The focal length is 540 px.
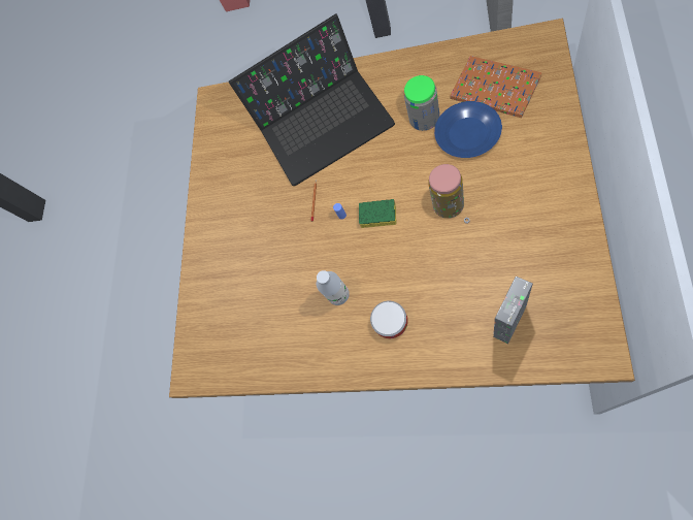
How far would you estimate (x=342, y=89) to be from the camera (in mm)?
1539

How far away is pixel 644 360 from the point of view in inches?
49.92

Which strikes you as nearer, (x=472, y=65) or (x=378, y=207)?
(x=378, y=207)

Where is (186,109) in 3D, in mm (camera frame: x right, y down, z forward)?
(-826, -772, 2758)

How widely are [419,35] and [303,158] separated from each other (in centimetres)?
140.8

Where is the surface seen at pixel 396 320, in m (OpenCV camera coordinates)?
(0.115, 0.140, 1.257)

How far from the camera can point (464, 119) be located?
1.427m

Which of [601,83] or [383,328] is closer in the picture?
[383,328]

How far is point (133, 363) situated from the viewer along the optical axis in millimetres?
2339

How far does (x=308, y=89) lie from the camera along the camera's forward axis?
1.520 m

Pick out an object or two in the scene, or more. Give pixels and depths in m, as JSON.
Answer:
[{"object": "book", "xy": [496, 86], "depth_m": 1.427}, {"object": "sponge", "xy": [377, 214], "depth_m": 1.365}, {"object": "bottle", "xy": [332, 287], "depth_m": 1.238}, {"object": "can", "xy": [389, 319], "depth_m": 1.261}]

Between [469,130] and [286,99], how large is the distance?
0.510 meters

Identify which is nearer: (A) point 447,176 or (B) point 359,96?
(A) point 447,176

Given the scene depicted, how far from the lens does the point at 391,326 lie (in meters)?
1.255

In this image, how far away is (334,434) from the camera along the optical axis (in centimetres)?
204.3

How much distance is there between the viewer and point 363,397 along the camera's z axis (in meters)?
2.065

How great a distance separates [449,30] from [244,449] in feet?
6.744

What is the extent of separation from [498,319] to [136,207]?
2079 millimetres
